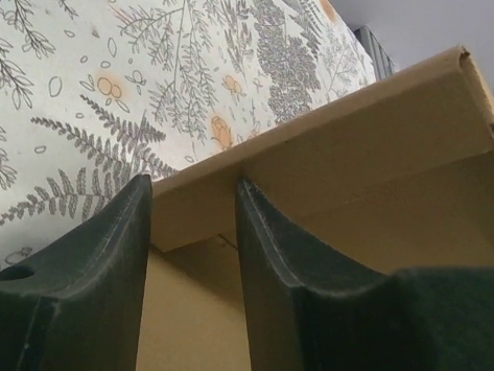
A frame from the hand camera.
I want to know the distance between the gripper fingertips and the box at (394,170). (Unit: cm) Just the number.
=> 6.2
